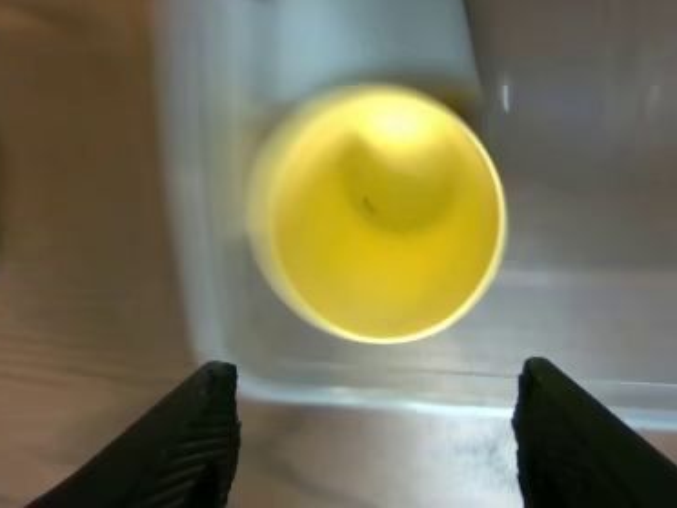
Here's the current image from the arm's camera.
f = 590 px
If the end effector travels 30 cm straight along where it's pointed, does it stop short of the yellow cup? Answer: no
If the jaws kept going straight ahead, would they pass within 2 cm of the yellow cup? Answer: no
